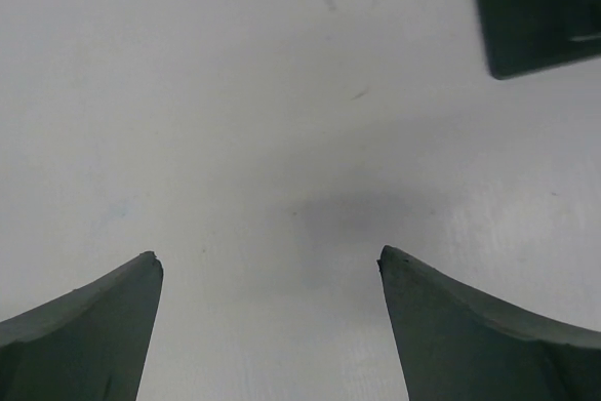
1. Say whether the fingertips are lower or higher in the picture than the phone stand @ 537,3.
lower
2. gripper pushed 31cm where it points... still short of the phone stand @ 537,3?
nope
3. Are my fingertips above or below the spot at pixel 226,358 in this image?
above
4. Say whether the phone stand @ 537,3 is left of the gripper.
nope
